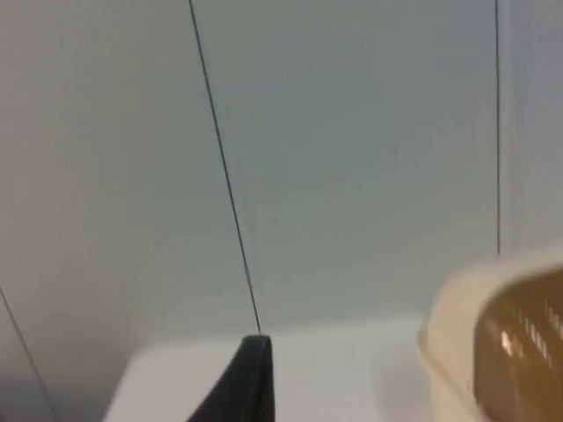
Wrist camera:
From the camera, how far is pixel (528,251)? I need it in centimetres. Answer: The camera is 86.3 centimetres from pixel (528,251).
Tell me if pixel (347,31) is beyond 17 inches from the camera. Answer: yes
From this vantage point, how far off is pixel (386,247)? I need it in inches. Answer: Estimated at 33.8 inches.
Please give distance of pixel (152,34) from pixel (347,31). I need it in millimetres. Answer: approx 258 millimetres
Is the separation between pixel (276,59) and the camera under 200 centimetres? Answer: yes
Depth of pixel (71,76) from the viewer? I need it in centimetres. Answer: I'd estimate 74.1 centimetres.
